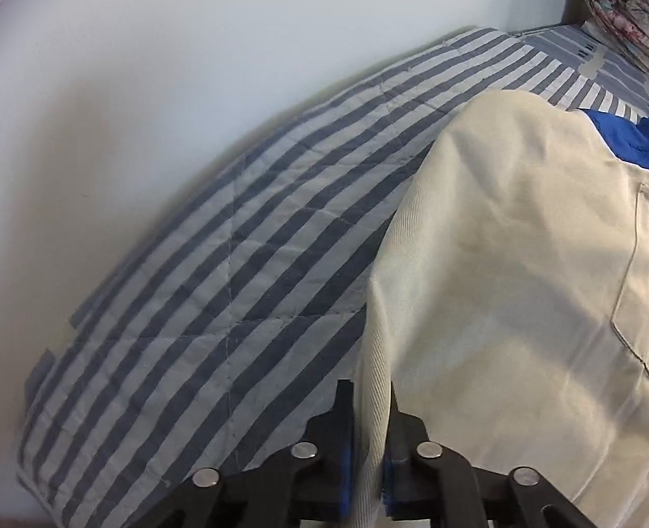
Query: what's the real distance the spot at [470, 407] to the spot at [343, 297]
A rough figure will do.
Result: about 7 centimetres
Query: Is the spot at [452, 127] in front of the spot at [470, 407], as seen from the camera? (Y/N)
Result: N
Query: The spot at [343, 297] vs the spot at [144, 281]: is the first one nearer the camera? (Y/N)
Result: Y
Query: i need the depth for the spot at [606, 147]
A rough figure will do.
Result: about 16 centimetres
